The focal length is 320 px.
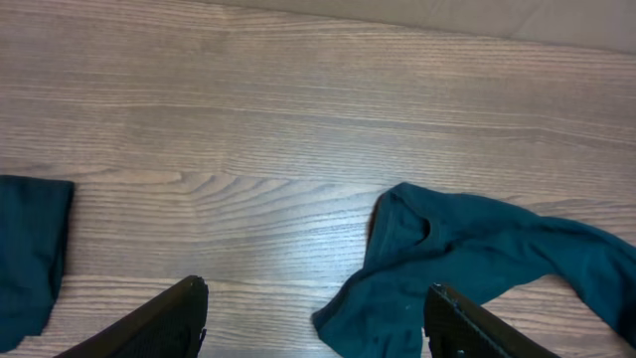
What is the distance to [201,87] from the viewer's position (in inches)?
16.75

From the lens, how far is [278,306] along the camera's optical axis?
0.364 m

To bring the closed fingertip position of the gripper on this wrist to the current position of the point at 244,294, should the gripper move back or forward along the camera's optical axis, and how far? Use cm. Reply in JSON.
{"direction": "forward", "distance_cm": 26.8}

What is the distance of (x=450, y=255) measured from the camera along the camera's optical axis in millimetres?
382

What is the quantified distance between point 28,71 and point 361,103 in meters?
0.428

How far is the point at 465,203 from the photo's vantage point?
16.08 inches

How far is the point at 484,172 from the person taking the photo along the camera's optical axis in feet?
1.448

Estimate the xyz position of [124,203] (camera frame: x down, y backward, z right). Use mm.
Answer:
(27, -374, -227)

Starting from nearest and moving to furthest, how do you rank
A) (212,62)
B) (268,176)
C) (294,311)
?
(294,311) → (268,176) → (212,62)

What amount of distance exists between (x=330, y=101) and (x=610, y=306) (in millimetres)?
441

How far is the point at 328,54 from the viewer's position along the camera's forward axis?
46.3 cm

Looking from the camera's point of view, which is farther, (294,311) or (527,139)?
(527,139)

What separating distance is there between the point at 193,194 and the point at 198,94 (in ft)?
0.438

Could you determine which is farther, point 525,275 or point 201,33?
point 201,33

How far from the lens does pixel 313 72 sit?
45.2 centimetres

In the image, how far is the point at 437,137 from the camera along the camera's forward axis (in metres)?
0.447

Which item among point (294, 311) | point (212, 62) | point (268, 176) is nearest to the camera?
point (294, 311)

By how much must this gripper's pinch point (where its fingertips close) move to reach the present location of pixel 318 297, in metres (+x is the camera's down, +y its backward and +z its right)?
(0.102, -0.277, 0.000)

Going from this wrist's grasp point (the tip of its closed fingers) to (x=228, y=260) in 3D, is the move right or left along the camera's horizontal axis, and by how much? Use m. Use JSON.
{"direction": "left", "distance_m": 0.104}

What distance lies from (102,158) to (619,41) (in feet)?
2.541

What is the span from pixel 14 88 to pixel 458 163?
22.68 inches

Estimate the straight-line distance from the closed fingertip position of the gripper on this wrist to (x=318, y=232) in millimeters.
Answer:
299

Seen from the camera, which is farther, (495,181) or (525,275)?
(495,181)

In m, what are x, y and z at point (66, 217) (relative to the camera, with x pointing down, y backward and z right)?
(0.039, -0.336, -0.267)

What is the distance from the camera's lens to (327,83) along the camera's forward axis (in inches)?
17.69

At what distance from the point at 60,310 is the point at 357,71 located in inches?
18.00

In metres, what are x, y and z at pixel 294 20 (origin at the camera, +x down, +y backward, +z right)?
(-0.233, -0.471, -0.036)
